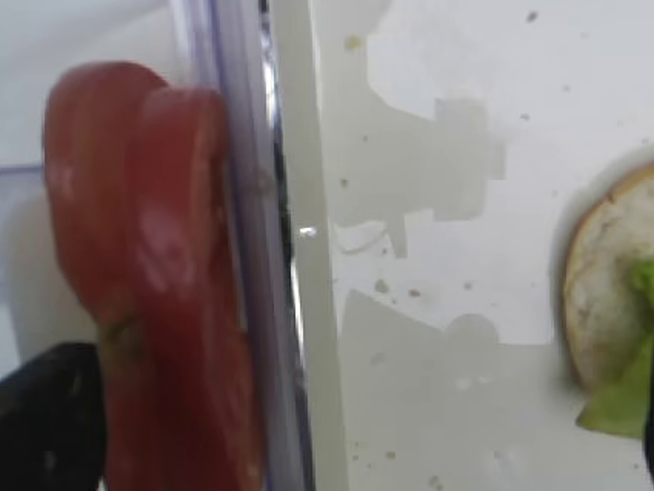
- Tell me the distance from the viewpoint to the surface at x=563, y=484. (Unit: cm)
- 22.1 cm
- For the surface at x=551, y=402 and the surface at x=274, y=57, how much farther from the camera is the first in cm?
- 2.9 cm
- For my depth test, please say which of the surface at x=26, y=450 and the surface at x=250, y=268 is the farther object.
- the surface at x=250, y=268
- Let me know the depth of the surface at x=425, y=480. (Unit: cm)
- 22.0 cm
